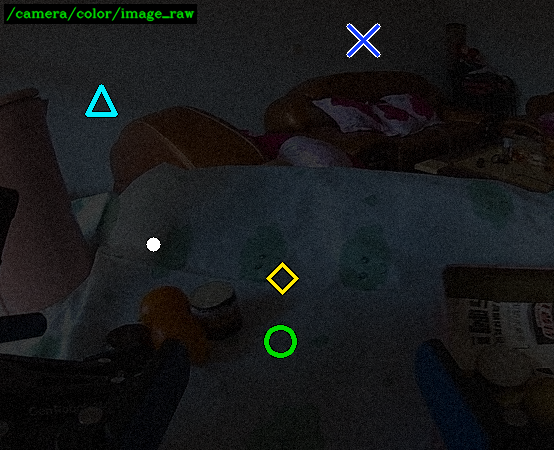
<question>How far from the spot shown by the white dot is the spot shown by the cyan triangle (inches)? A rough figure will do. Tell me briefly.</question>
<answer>81 in</answer>
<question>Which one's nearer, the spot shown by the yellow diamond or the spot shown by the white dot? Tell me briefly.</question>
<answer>I'd say the spot shown by the yellow diamond.</answer>
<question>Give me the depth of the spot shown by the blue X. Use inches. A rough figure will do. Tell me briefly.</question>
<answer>118 in, roughly.</answer>
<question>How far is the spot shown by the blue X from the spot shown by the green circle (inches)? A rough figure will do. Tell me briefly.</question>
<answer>~135 in</answer>
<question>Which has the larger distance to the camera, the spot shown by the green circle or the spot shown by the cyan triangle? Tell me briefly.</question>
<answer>That would be the spot shown by the cyan triangle.</answer>
